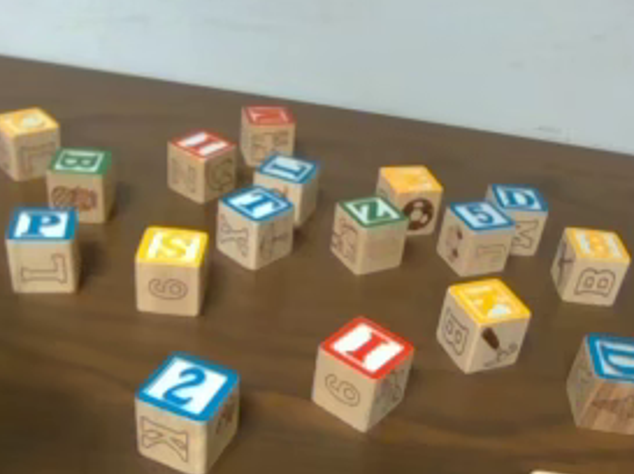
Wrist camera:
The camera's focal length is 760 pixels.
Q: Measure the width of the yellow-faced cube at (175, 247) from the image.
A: 0.034 m
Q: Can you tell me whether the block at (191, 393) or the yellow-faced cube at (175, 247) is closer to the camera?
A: the block
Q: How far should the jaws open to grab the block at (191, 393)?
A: 0.039 m
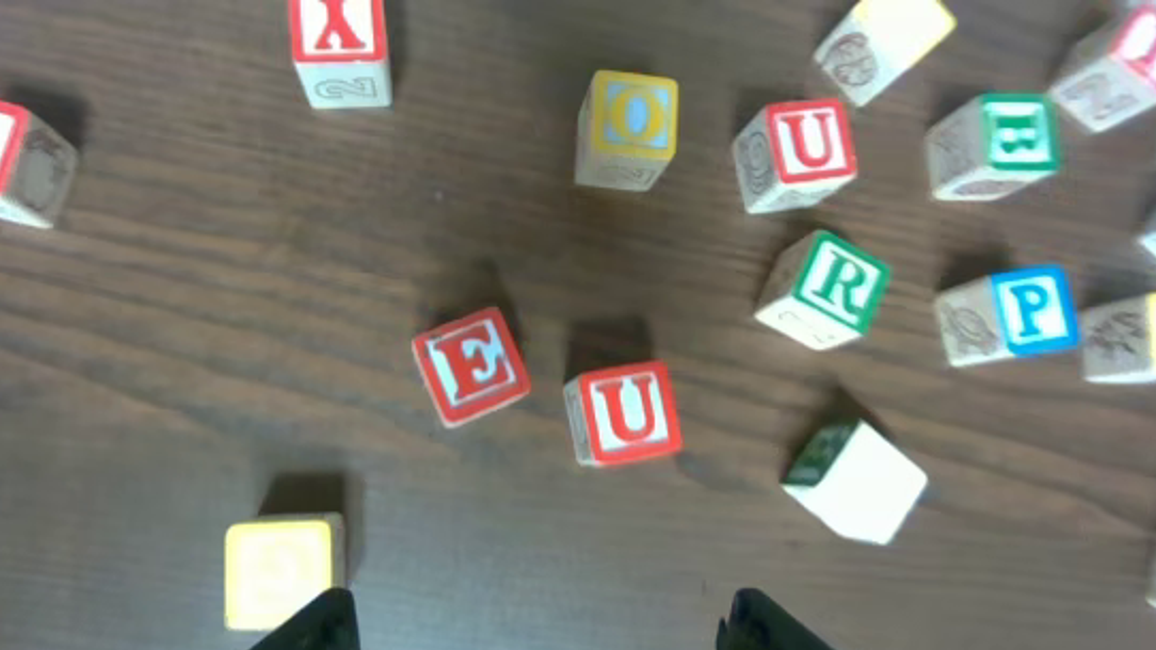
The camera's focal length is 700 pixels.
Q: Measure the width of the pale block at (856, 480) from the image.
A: 0.039 m
